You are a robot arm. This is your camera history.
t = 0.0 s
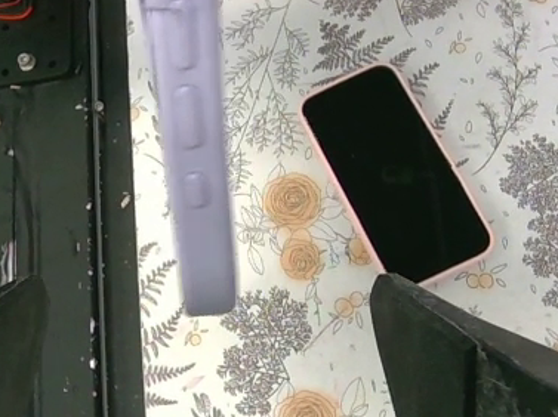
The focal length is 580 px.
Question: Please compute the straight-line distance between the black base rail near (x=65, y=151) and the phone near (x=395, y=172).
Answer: roughly 241 millimeters

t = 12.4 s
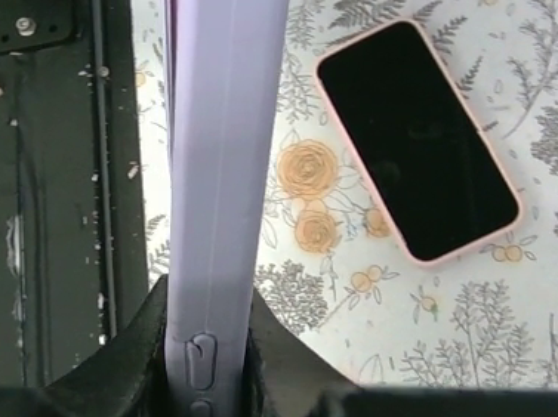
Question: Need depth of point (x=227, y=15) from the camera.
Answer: roughly 63 millimeters

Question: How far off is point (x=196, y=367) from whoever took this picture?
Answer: roughly 86 millimeters

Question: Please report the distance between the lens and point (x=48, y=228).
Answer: roughly 400 millimeters

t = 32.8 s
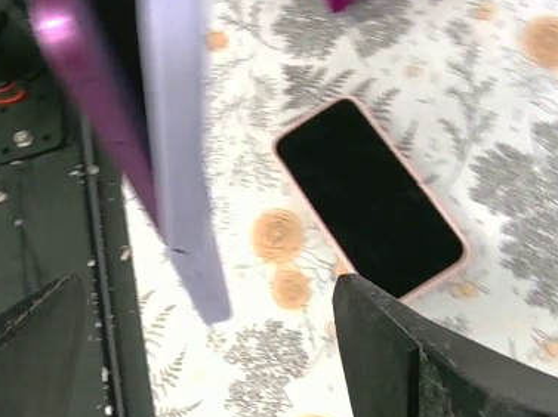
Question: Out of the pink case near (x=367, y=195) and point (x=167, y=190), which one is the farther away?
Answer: the pink case near (x=367, y=195)

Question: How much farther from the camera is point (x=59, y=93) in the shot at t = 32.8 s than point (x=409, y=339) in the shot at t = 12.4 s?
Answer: 124 millimeters

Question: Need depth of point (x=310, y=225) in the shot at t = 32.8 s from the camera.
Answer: roughly 428 millimeters

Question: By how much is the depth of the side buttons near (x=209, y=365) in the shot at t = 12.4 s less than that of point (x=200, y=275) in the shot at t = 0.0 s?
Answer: 43 millimeters

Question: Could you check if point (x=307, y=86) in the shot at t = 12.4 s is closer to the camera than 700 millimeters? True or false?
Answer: true

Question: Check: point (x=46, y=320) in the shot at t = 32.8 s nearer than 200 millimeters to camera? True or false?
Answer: true

